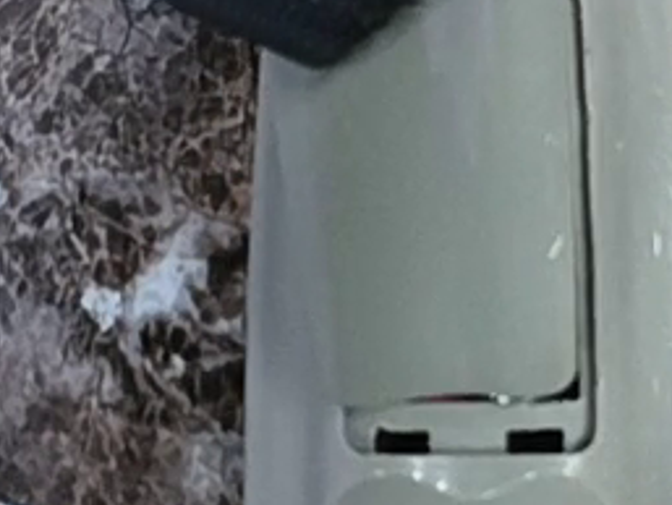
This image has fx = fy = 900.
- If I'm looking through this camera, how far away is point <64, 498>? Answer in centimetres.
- Approx. 11.1 cm
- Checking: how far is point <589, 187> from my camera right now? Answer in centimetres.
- Approx. 8.7 cm
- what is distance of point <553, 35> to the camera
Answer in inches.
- Approx. 3.4 in
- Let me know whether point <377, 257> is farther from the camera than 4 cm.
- Yes
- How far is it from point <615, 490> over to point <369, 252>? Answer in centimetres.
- Approx. 3.3 cm
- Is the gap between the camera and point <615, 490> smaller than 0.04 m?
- No
